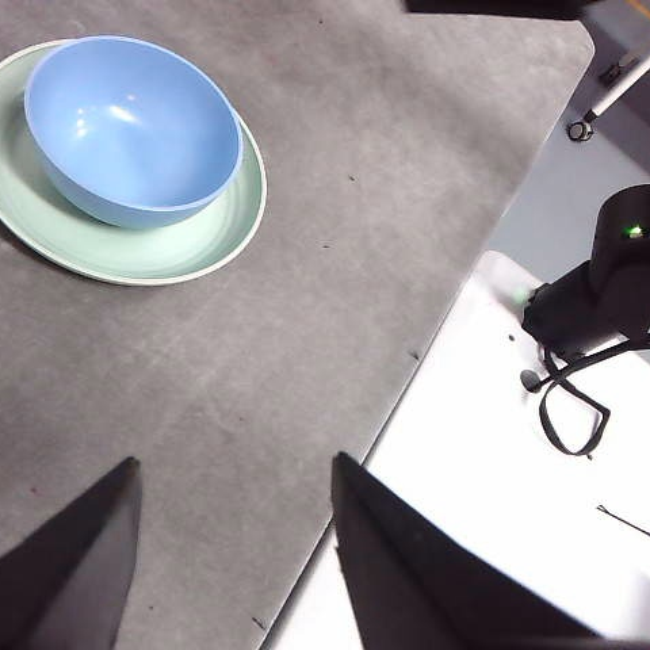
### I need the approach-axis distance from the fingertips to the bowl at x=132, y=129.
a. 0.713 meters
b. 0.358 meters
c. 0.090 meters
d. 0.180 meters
b

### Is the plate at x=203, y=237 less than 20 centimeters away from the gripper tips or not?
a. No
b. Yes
a

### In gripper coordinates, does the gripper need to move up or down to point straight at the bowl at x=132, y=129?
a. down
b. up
b

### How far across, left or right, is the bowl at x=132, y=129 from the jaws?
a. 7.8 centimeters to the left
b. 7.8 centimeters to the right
a

